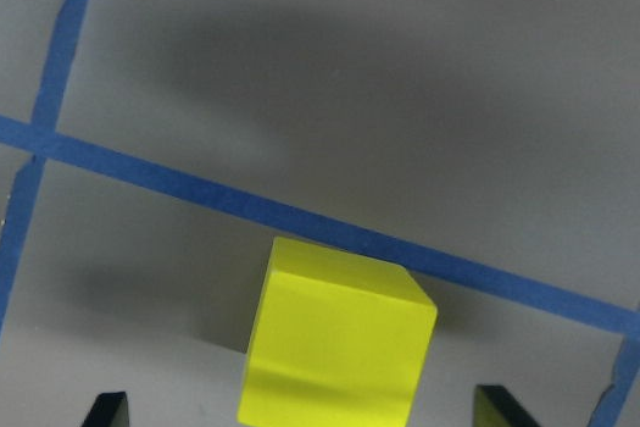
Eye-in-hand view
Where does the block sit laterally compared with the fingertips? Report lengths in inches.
0.4 inches to the right
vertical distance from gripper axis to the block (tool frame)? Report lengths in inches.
0.7 inches up
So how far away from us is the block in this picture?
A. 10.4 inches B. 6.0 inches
B. 6.0 inches
